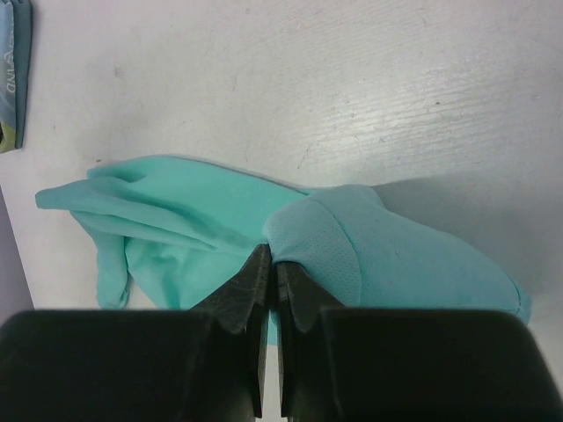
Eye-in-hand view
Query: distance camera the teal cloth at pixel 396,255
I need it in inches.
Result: 6.4 inches.
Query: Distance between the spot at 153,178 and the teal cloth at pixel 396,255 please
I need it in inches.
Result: 11.8 inches.
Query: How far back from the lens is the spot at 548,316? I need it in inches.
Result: 8.5 inches.
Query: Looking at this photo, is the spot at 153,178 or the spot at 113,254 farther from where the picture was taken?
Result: The spot at 113,254.
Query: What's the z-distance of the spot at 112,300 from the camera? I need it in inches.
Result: 19.3 inches.
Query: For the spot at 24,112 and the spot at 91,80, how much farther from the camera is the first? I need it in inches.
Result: 4.7 inches.
